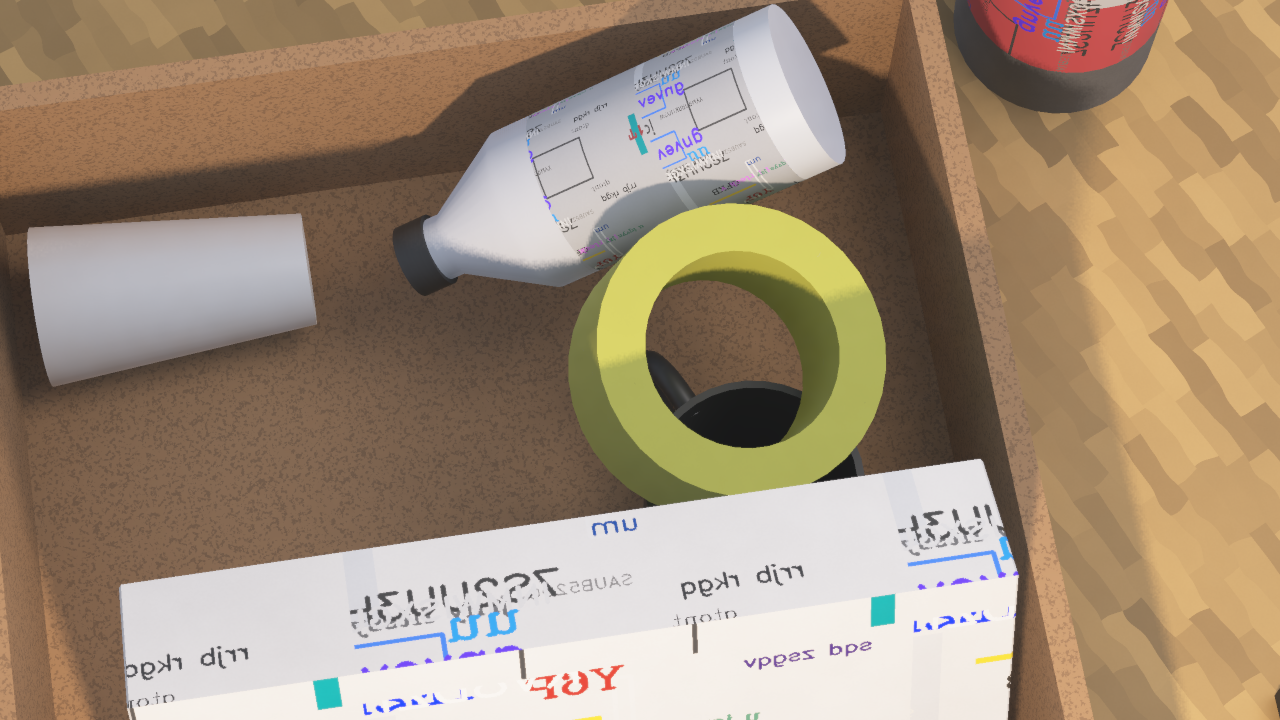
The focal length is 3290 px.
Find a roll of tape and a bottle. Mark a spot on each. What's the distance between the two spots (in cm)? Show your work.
Roll of tape: at (790, 287), depth: about 126.4 cm
Bottle: at (633, 159), depth: about 125.9 cm
Difference across the image: about 7.8 cm
Depth difference = 126.4 - 125.9 = 0.5 cm
Straight-line distance = sqrt(difference across the image^2 + depth difference^2) = sqrt(7.8^2 + 0.5^2) = 7.8 cm
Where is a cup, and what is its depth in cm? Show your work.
Pixel: (164, 289)
Opposite edges: (34, 308), (309, 268)
Apparent size = sqrt((309 - 34)^2 + (308 - 268)^2) = 278 px
True size: about 11.1 cm
Depth = focal length * true size / apparent size = 3290 * 11.1 / 278 = 131.4 cm
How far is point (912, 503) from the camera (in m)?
1.14
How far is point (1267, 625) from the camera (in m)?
1.35
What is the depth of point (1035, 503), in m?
1.24
